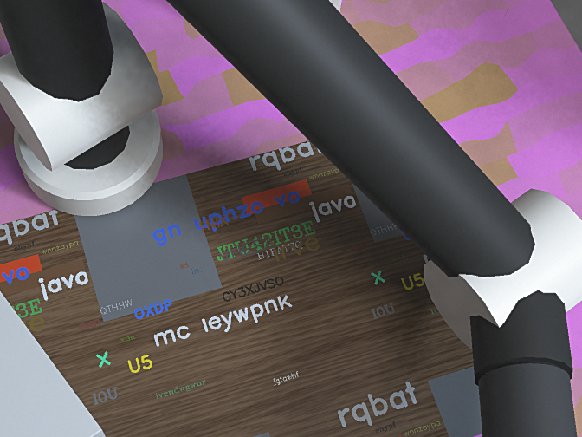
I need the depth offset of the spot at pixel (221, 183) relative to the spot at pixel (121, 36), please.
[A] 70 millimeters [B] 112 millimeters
[B] 112 millimeters
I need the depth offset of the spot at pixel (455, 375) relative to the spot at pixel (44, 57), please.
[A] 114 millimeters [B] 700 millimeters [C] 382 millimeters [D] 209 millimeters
[A] 114 millimeters
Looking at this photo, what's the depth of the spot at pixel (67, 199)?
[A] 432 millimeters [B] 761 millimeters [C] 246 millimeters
[B] 761 millimeters
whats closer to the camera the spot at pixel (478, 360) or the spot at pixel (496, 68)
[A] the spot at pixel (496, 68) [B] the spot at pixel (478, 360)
[B] the spot at pixel (478, 360)
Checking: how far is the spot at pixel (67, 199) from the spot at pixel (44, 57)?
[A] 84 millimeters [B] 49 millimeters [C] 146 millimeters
[C] 146 millimeters
